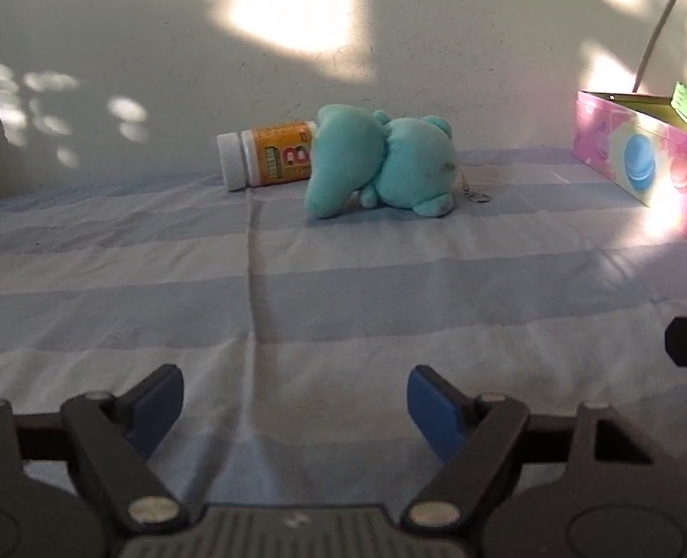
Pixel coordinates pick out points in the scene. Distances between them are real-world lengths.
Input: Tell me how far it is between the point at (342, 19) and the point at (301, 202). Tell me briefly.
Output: They're about 20.5 cm apart.
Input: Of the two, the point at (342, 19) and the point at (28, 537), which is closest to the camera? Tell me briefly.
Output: The point at (28, 537) is nearer.
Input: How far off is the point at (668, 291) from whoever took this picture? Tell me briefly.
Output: The depth is 22.9 cm.
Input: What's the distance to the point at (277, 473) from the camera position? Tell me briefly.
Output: I'd estimate 15.6 cm.
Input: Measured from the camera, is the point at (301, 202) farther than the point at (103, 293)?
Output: yes
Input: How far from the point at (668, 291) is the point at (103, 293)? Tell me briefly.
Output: I'd say 33.9 cm.
